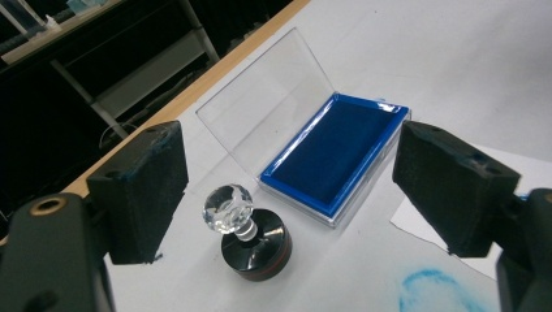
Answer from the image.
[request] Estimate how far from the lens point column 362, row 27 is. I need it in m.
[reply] Point column 362, row 27 sits about 0.429 metres away.
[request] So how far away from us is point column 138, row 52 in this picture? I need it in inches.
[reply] Its depth is about 62.1 inches.
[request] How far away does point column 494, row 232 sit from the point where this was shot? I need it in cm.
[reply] That's 7.1 centimetres.
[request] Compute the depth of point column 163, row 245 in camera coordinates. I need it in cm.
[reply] Around 27.1 centimetres.
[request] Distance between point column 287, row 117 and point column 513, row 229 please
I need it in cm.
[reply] Somewhere around 24.3 centimetres.
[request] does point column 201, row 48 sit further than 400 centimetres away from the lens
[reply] No
